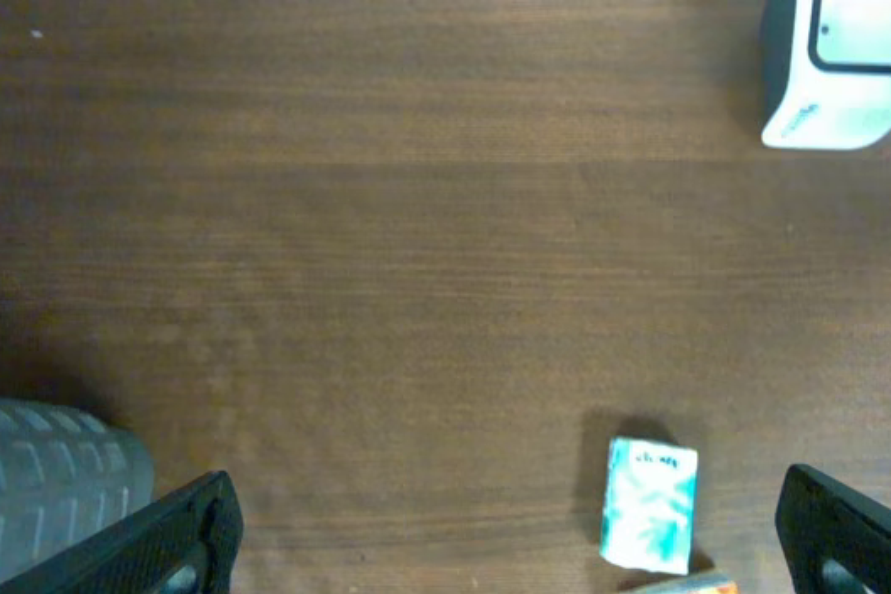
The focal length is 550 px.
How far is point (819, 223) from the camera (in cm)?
40.7
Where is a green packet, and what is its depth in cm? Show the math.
Location: (648, 513)
Opposite edges: (643, 568), (655, 442)
Size in pixels = sqrt((655 - 643)^2 + (568 - 442)^2) = 127 px
Actual size ≈ 7.7 cm
Depth = focal length * actual size / size in pixels = 550 * 7.7 / 127 = 33.3 cm
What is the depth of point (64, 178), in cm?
40.2
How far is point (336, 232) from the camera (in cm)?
39.9
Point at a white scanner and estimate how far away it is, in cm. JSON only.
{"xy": [842, 44], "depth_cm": 35.5}
